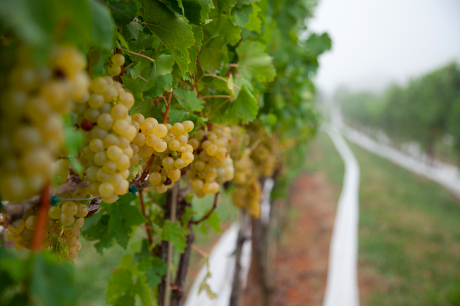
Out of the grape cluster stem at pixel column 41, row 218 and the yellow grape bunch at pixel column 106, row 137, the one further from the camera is the yellow grape bunch.
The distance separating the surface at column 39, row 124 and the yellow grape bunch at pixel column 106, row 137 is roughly 9.6 cm.
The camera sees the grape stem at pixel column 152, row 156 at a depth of 47.0 cm.
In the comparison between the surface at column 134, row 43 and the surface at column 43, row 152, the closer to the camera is the surface at column 43, row 152.
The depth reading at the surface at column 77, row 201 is 39.6 cm.
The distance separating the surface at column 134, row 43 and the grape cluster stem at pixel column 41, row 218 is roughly 27.6 cm.
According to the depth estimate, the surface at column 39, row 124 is 25.5 cm from the camera.
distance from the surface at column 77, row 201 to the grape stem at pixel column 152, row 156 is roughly 11.7 cm
